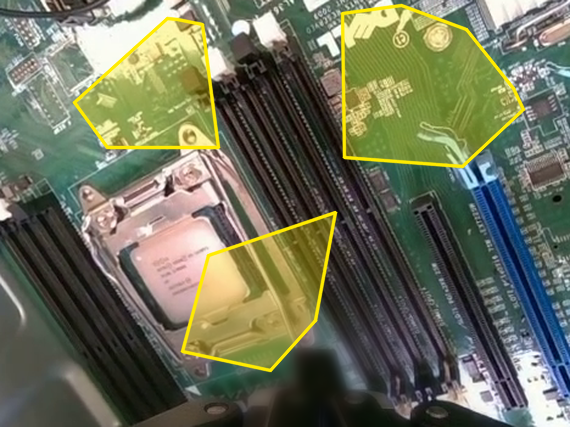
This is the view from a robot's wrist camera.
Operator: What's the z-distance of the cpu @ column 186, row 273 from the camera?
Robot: roughly 7.7 inches
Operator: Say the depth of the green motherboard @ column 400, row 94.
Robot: roughly 6.4 inches
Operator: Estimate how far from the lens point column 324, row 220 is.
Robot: roughly 7.1 inches
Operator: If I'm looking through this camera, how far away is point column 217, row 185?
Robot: roughly 7.2 inches
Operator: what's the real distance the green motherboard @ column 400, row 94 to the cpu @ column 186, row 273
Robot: roughly 4.2 inches
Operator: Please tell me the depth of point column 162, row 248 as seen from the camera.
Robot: roughly 7.7 inches
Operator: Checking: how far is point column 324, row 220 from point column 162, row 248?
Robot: roughly 2.7 inches
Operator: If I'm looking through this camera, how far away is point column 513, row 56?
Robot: roughly 6.0 inches
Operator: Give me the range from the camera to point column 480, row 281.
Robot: roughly 7.0 inches
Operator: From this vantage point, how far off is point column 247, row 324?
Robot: roughly 7.9 inches
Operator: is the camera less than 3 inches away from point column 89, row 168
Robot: nope
